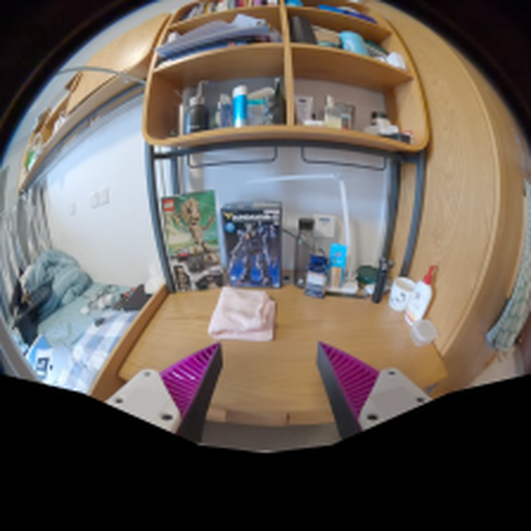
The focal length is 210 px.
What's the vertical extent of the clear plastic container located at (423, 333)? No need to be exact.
~0.04 meters

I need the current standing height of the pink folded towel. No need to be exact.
~0.06 meters

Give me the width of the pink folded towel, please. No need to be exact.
~0.18 meters

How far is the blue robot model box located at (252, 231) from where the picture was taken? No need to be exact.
~0.67 meters

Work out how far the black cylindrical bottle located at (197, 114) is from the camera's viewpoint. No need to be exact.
~0.45 meters

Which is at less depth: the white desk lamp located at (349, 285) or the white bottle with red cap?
the white bottle with red cap

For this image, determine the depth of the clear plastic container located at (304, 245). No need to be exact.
~0.71 meters

